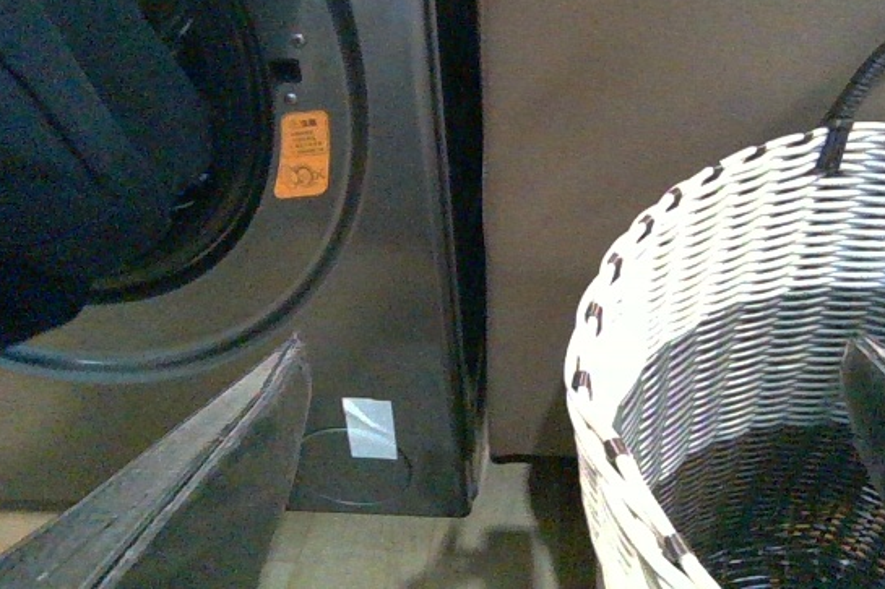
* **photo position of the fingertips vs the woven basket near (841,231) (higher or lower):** lower
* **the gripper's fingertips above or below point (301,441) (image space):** above
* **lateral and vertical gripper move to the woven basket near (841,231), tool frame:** 200 mm to the right, then 145 mm down
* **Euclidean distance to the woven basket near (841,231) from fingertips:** 364 mm
